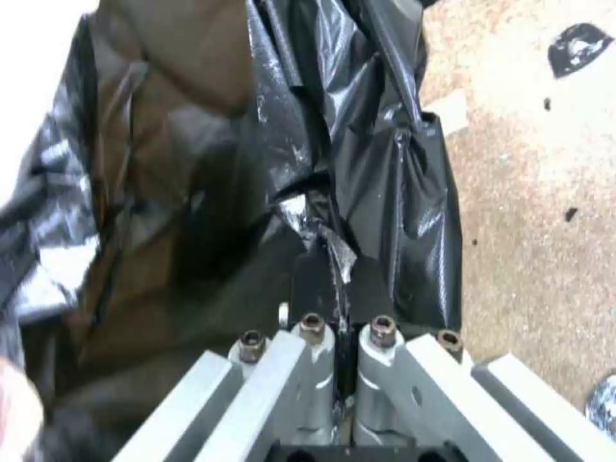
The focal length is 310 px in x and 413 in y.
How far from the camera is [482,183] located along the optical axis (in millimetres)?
445

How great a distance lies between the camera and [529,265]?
39.5 cm

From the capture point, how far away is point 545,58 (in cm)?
43.9

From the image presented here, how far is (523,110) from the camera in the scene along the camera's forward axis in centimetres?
43.9

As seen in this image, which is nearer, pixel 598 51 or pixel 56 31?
pixel 598 51

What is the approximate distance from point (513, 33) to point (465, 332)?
0.348 meters

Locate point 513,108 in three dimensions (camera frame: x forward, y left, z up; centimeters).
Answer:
(44.7, -29.7, 13.4)

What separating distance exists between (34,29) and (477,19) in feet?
2.545

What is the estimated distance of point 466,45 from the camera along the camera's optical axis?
0.506m

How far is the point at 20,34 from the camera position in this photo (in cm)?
56.3

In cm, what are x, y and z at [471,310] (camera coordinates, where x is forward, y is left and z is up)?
(41.4, -21.9, -7.9)

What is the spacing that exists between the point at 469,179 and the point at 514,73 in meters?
0.138

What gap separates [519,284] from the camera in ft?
1.302

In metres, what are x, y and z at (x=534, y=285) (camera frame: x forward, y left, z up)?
(0.389, -0.286, -0.051)

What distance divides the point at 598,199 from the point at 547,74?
150 millimetres

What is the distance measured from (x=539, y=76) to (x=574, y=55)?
1.69 inches

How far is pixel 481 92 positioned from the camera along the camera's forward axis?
1.561 feet

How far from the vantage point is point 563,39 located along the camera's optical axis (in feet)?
1.423

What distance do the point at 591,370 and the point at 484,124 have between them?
0.271m

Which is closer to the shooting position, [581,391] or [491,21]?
[581,391]
